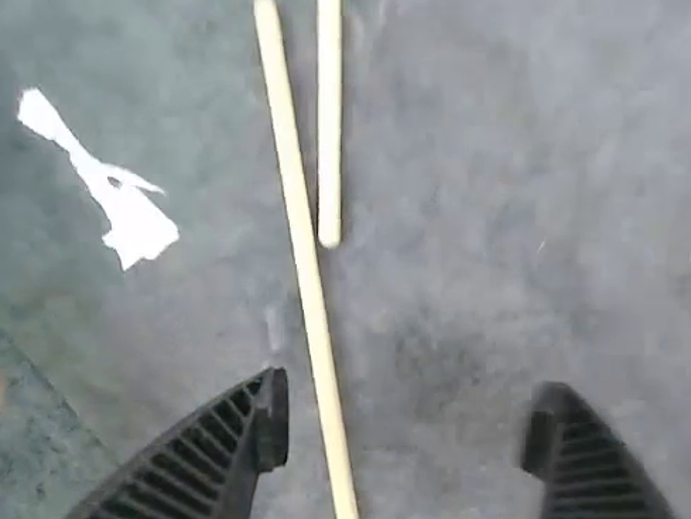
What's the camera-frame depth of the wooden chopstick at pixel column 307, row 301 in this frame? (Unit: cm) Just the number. 16.5
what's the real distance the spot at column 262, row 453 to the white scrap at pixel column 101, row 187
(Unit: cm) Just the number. 9.0
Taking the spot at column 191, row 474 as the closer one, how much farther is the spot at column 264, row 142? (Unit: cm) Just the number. 6.7
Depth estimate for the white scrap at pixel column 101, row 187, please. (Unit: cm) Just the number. 16.8
